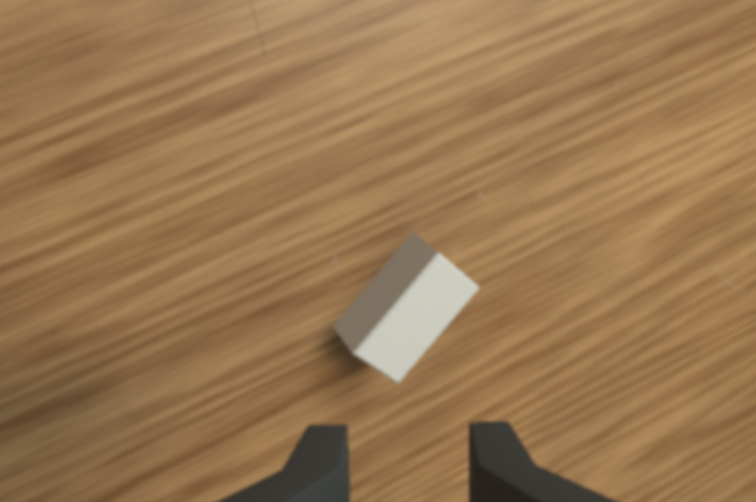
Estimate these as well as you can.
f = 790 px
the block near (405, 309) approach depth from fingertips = 4.1 inches
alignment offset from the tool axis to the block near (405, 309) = left by 0.0 inches, up by 0.2 inches
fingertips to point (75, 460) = 5.6 inches
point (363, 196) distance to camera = 9.6 inches
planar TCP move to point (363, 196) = left by 0.5 inches, up by 1.5 inches
